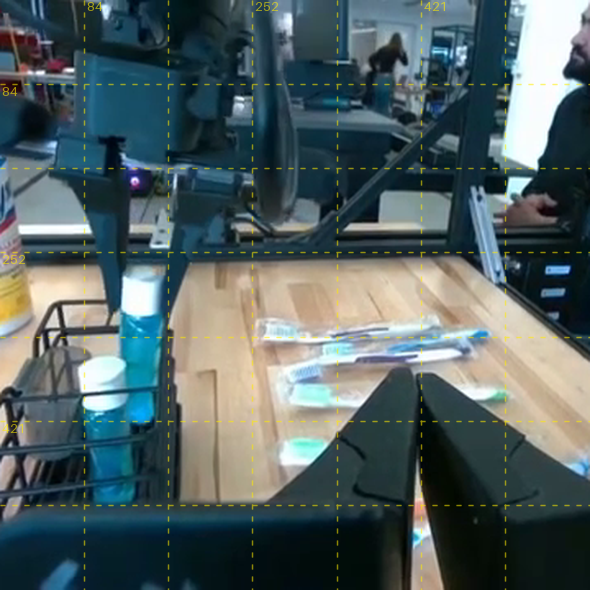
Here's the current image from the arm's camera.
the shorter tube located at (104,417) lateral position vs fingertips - Left by 5.7 inches.
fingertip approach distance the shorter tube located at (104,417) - 5.3 inches.
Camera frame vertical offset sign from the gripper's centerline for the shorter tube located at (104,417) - Down.
